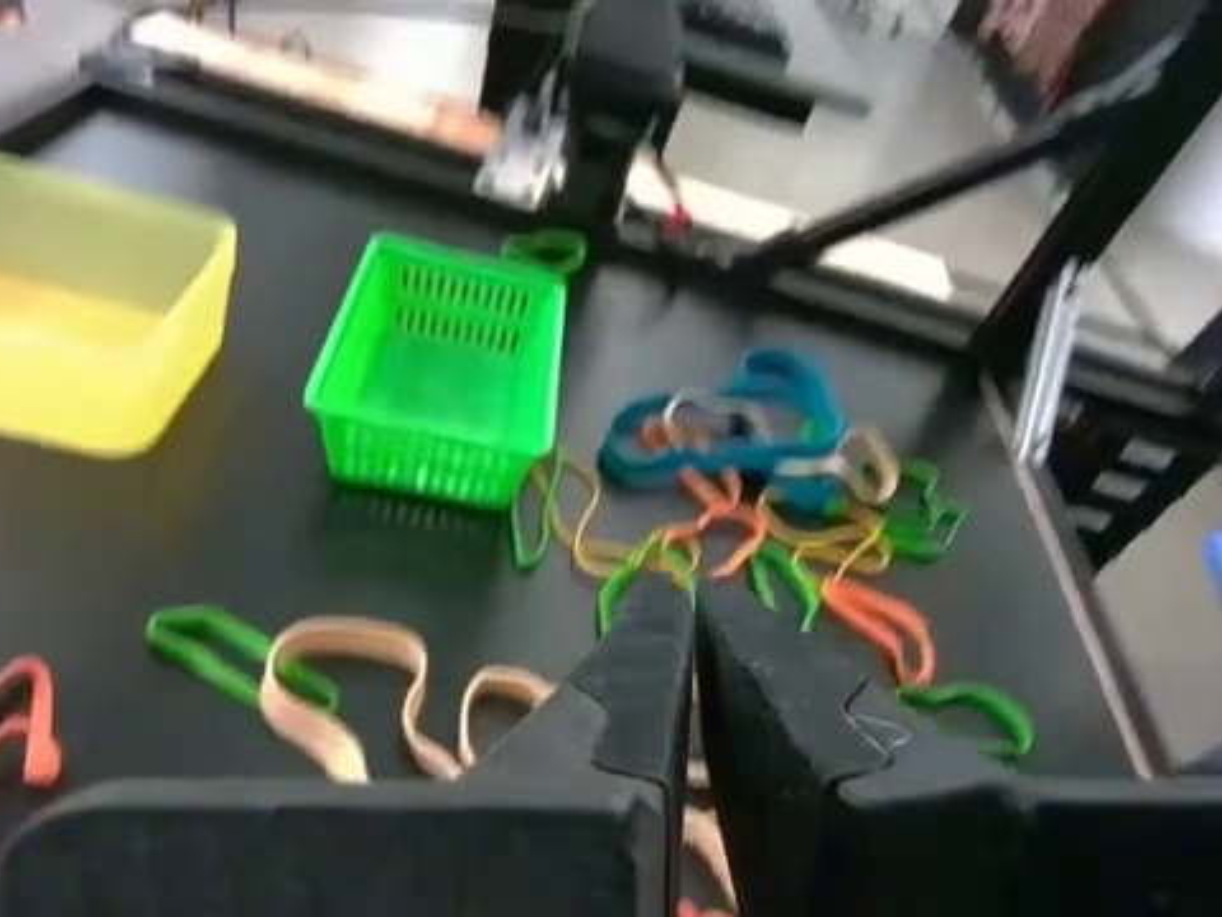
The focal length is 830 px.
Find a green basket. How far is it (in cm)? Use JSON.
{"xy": [434, 390], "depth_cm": 47.1}
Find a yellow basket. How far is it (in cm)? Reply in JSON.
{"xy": [14, 289], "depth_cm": 43.4}
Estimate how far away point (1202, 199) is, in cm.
350.8
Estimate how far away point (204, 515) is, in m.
0.373
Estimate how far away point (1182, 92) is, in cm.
54.1
